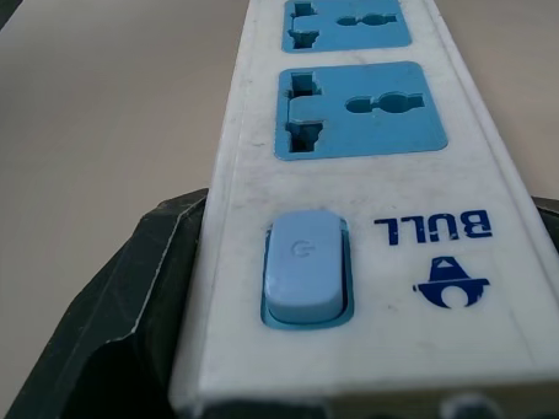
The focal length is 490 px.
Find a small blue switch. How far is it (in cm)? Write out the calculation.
Location: (302, 277)
Edges: (304, 211), (304, 323)
Size in pixels = 323 − 211 = 112 px
Actual size ≈ 1.6 cm
Distance = focal length × actual size / size in pixels = 490 × 1.6 / 112 = 7.0 cm
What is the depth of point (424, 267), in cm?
6.8
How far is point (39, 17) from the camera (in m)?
0.244
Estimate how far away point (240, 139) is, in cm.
9.3
